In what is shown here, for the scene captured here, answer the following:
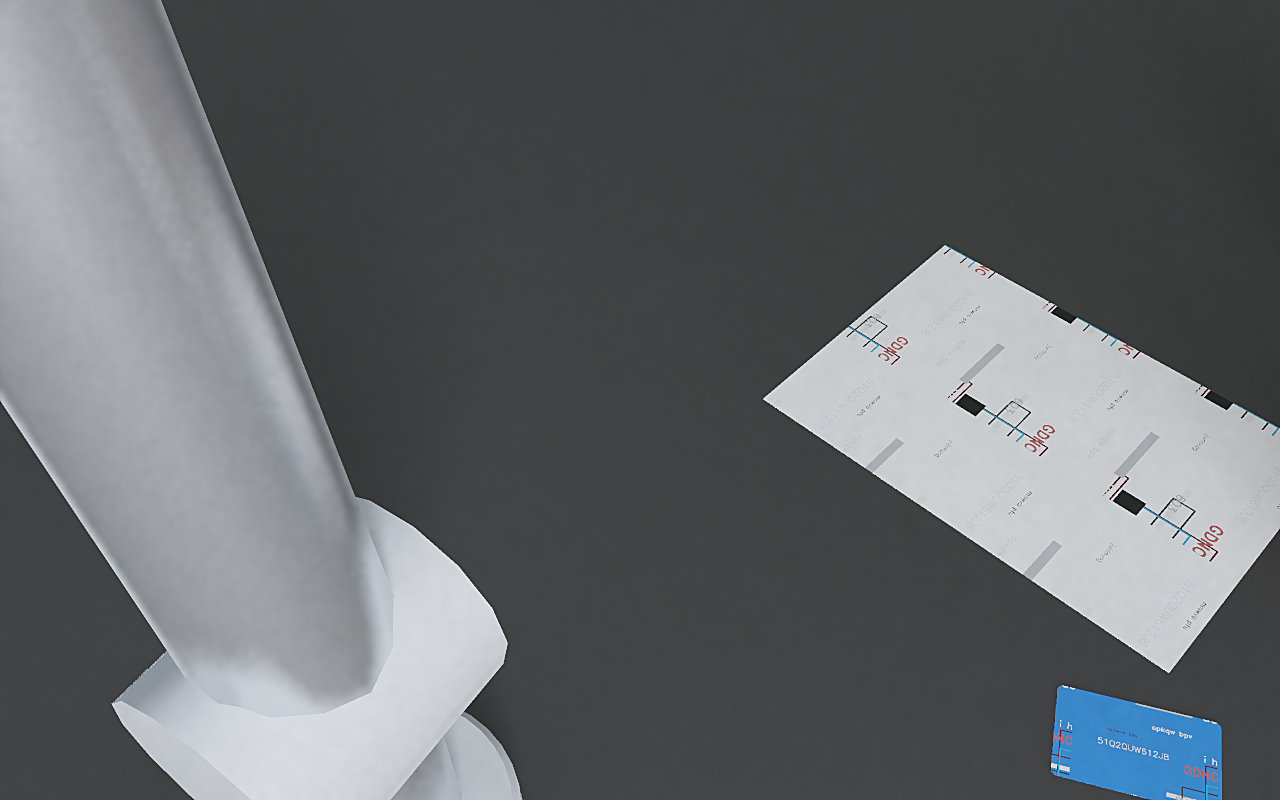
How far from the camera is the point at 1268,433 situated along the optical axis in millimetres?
796

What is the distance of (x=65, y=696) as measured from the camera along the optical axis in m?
0.69

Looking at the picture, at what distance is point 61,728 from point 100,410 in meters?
0.44

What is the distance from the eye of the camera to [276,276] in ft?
3.00

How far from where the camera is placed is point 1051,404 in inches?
32.15

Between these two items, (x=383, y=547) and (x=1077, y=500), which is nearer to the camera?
(x=383, y=547)

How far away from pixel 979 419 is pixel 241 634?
1.784 feet

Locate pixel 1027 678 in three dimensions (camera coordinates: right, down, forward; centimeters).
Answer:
(21.6, 15.6, 68.6)

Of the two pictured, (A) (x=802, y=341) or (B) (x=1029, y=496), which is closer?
(B) (x=1029, y=496)

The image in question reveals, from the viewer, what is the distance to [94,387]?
0.32m

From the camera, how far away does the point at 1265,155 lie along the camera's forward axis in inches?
38.71

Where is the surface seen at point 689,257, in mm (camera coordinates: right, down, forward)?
(37, -107, 919)

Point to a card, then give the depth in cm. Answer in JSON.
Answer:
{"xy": [1135, 748], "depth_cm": 65.7}

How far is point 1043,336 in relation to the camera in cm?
85.8

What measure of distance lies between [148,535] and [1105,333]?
2.262 ft

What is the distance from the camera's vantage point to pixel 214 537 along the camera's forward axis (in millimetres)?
366

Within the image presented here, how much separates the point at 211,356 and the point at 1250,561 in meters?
0.64

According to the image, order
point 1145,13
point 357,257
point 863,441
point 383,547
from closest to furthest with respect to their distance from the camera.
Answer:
point 383,547, point 863,441, point 357,257, point 1145,13
